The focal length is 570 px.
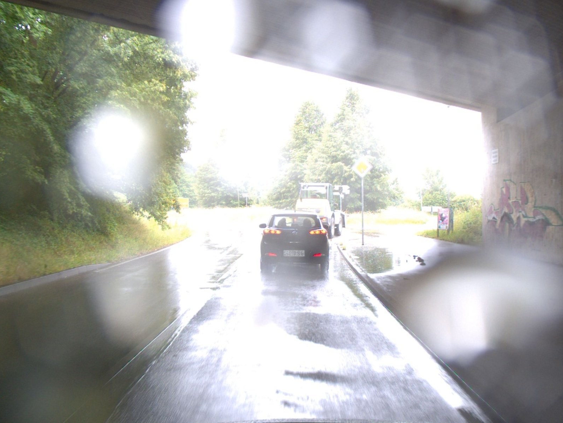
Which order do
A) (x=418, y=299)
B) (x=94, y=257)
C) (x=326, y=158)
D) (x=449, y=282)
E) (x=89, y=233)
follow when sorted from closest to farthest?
(x=418, y=299)
(x=449, y=282)
(x=94, y=257)
(x=89, y=233)
(x=326, y=158)

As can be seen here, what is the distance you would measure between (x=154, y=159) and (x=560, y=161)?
13131 mm

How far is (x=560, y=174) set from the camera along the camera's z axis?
13360 mm

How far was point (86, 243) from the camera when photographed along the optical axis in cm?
1984

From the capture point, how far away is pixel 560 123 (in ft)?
43.8

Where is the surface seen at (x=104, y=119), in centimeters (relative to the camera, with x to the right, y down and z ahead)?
(-480, -238, 1561)

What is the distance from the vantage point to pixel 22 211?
61.4ft

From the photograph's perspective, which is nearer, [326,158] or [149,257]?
[149,257]

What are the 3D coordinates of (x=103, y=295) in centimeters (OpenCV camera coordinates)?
(-309, 139, 999)

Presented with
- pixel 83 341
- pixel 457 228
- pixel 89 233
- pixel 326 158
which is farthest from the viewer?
pixel 326 158

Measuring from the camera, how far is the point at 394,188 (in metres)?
50.5

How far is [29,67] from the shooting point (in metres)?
15.1

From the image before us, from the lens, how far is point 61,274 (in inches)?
490

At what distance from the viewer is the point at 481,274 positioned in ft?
38.6

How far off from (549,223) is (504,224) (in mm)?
2872

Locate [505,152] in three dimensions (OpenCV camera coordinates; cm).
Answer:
(667, -167, 1674)

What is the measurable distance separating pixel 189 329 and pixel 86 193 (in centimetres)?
1499

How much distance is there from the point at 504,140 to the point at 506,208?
6.34 feet

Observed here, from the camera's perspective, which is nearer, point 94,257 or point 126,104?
point 126,104

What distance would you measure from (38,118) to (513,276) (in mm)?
12458

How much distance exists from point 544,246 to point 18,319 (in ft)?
39.8

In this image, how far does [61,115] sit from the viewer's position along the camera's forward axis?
17831 mm

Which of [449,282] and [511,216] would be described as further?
[511,216]
